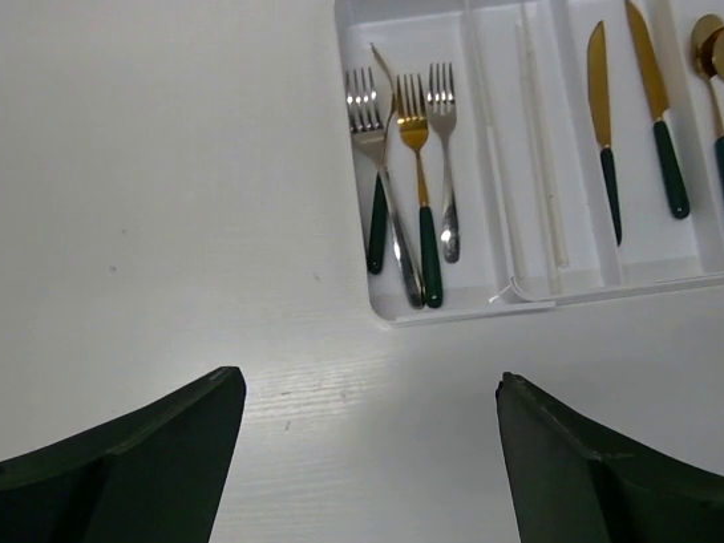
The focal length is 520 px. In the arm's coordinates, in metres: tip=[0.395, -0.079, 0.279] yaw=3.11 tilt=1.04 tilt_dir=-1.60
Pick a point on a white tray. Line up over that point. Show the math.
White tray: at (501, 45)
Where the gripper would land: (386, 399)
Error right in the image: about 0.097 m
Error up in the image: about 0.296 m
Image right, in the arm's axes = (cos(yaw), sin(yaw)) = (cos(3.11), sin(3.11)) = (-1.000, 0.032)
Image up, in the arm's axes = (-sin(yaw), cos(yaw)) = (-0.032, -1.000)
Move = error right * image right + error up * image up = 0.097 * (-1.000, 0.032) + 0.296 * (-0.032, -1.000) = (-0.106, -0.293) m
Goal = tip + move = (0.395, -0.079) + (-0.106, -0.293) = (0.289, -0.372) m
Distance to move = sqrt((-0.106)^2 + (-0.293)^2) = 0.312 m
Lined up to begin with (within 0.02 m)? 0.312 >= 0.02, so no
